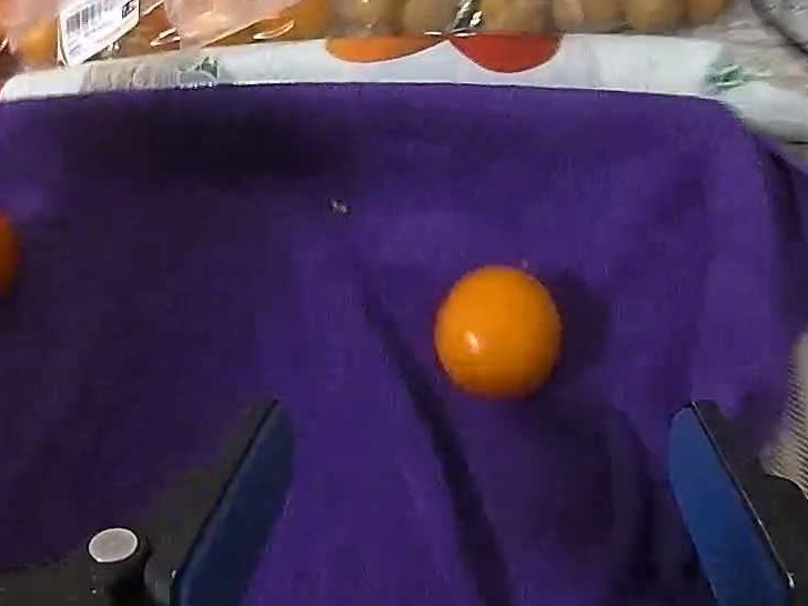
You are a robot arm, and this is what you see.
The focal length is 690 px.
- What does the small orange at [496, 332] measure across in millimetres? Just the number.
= 31
